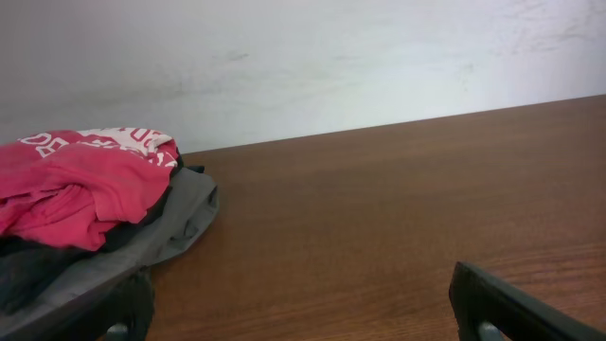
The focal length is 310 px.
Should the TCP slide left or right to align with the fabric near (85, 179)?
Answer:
Left, that's it.
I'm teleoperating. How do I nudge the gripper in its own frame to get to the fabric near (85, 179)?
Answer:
Shift 20.7 centimetres left, 6.2 centimetres down and 18.5 centimetres forward.
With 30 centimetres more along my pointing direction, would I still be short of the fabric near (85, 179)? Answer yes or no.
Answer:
No.
